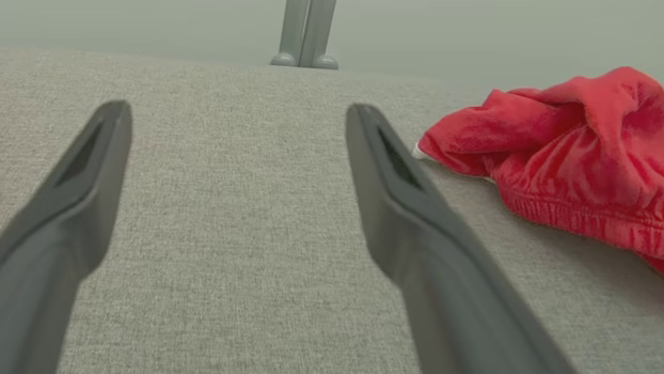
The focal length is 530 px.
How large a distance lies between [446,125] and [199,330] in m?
0.196

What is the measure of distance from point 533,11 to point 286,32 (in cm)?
38.1

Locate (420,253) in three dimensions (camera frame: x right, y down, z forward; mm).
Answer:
(12, 9, 79)

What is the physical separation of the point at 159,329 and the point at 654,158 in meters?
0.279

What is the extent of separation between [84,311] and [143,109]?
17.0 centimetres

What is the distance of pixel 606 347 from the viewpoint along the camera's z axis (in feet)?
0.921

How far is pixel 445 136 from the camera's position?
341 mm

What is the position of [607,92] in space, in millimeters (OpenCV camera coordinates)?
(133, -48, 280)

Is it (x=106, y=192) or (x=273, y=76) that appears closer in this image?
(x=106, y=192)

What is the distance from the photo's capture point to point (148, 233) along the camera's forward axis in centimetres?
26.5

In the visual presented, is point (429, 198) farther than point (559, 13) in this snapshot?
No

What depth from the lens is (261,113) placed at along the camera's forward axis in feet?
1.242

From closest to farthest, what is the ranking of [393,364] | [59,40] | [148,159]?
[393,364]
[148,159]
[59,40]

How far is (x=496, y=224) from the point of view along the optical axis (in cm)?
33.0

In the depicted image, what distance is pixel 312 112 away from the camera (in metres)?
0.394

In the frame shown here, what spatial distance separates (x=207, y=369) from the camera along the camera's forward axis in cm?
22.2

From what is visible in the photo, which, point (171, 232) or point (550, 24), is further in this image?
point (550, 24)

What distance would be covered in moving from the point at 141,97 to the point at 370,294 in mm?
215

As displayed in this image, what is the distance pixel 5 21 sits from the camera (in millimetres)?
649

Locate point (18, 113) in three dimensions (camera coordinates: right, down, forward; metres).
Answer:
(-0.211, -0.046, 0.321)

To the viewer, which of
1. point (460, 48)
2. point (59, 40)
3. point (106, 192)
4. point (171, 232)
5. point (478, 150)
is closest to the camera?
point (106, 192)

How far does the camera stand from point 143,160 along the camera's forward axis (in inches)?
12.10

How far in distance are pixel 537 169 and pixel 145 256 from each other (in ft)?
0.700
